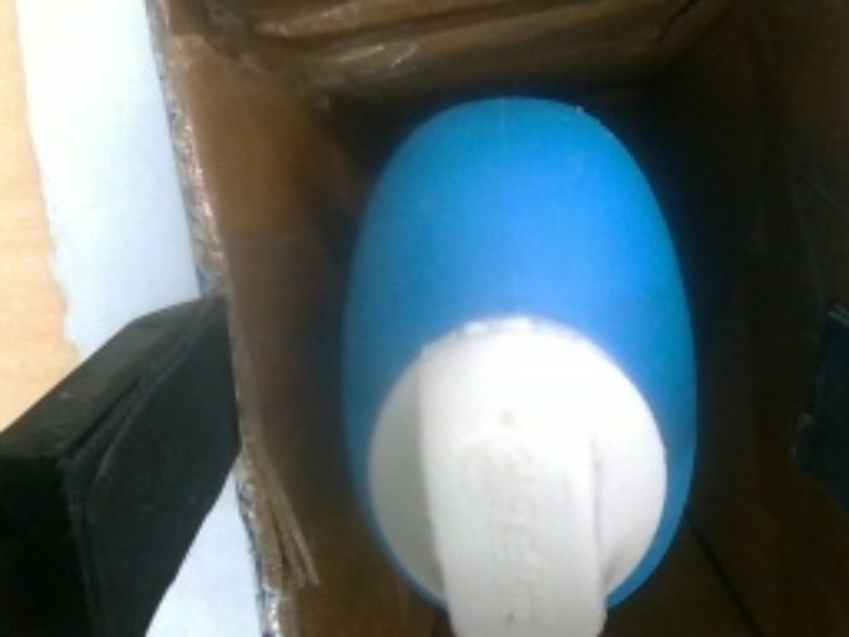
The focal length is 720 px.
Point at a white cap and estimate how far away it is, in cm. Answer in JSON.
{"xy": [519, 459], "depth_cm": 6.9}
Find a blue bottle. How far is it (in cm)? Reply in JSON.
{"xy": [522, 366], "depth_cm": 7.6}
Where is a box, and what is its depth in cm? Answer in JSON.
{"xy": [704, 11], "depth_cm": 15.5}
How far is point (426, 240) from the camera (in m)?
0.10
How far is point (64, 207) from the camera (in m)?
0.28
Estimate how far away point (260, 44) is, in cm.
13.0
